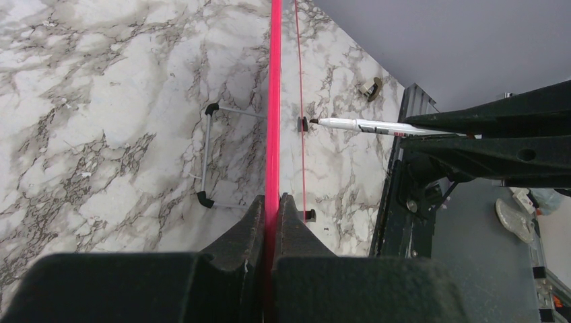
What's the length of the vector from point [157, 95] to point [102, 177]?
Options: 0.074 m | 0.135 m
0.135 m
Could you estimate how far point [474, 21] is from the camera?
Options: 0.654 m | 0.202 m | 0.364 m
0.654 m
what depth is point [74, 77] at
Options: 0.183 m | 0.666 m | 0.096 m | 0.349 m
0.349 m
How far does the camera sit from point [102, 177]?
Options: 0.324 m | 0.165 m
0.324 m
